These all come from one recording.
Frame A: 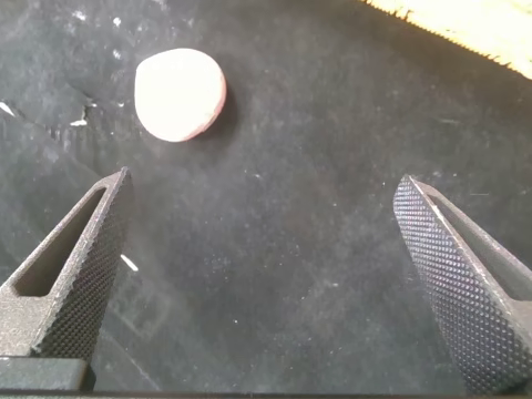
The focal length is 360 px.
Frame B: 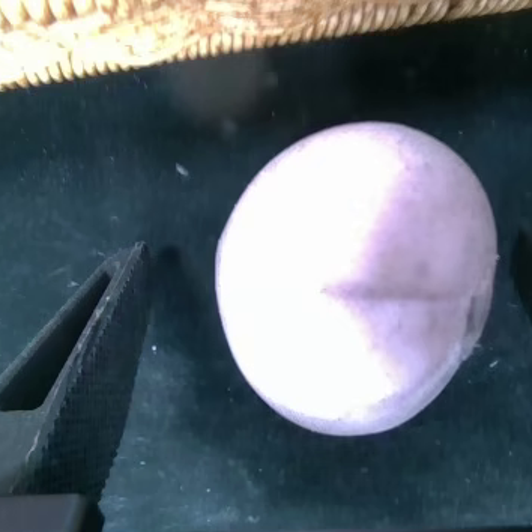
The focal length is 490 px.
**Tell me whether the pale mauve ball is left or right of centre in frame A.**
left

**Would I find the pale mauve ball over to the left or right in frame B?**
right

